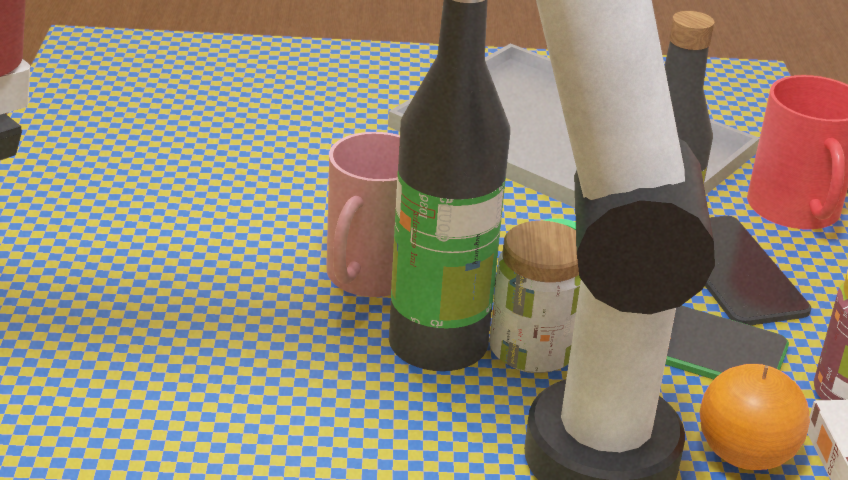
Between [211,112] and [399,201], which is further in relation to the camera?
[211,112]

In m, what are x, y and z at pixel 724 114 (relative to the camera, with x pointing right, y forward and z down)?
(0.299, 1.405, -0.125)

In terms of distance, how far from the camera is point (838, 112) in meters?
1.248

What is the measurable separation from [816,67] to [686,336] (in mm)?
2134

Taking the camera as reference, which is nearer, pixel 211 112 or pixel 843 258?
pixel 843 258

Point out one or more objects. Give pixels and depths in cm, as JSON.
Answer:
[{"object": "mug", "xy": [802, 153], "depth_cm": 119.7}, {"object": "jar", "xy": [536, 297], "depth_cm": 100.3}]

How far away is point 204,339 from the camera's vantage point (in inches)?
41.70

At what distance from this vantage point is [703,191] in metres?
0.858

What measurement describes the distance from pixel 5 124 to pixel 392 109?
0.554 metres

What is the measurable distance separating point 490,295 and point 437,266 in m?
0.060

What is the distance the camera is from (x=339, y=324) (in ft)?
3.557

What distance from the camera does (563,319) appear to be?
1.018 meters

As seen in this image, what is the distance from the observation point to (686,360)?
1.058 m

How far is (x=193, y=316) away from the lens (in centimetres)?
108.2

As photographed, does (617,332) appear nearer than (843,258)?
Yes

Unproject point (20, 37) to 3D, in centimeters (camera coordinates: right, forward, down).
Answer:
(-23.5, 82.4, -11.8)

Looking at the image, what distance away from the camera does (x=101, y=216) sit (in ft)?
3.902

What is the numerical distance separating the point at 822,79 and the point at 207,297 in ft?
1.864
